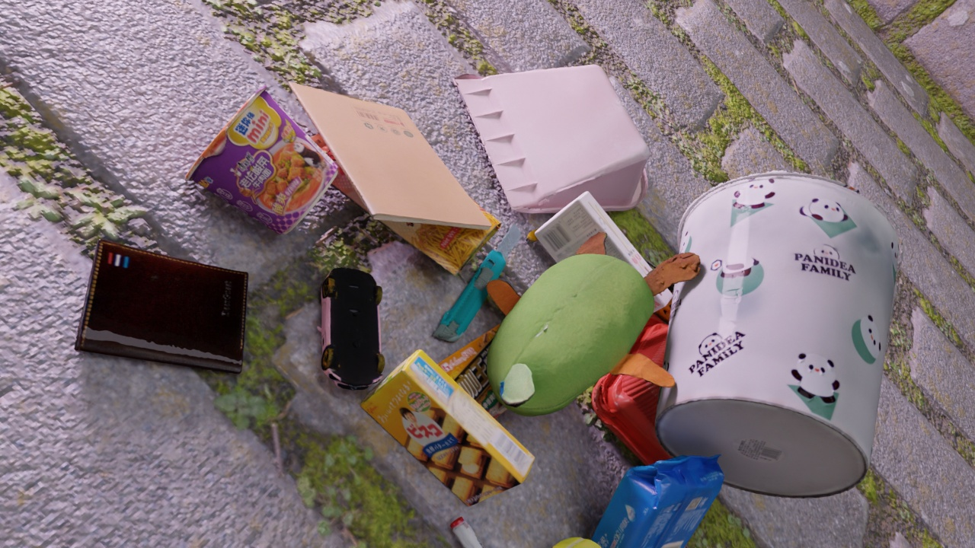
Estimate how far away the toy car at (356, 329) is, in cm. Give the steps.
Edges: (350, 268), (353, 390)
Actual size ~ 11.1 cm
Apparent size = sqrt((353 - 350)**2 + (390 - 268)**2) = 122 px
Focal length ~ 700 px
Depth = focal length * actual size / apparent size = 700 * 11.1 / 122 = 63.7 cm
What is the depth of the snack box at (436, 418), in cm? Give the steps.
Edges: (388, 374), (510, 488)
Actual size ~ 14.5 cm
Apparent size = sqrt((510 - 388)**2 + (488 - 374)**2) = 167 px
Depth = focal length * actual size / apparent size = 700 * 14.5 / 167 = 60.8 cm
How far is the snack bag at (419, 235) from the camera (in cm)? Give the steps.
Edges: (311, 137), (480, 249)
Actual size ~ 21.7 cm
Apparent size = sqrt((480 - 311)**2 + (249 - 137)**2) = 203 px
Depth = focal length * actual size / apparent size = 700 * 21.7 / 203 = 74.8 cm
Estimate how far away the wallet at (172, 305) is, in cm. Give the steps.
Edges: (87, 294), (245, 328)
Actual size ~ 13.1 cm
Apparent size = sqrt((245 - 87)**2 + (328 - 294)**2) = 162 px
Depth = focal length * actual size / apparent size = 700 * 13.1 / 162 = 56.6 cm
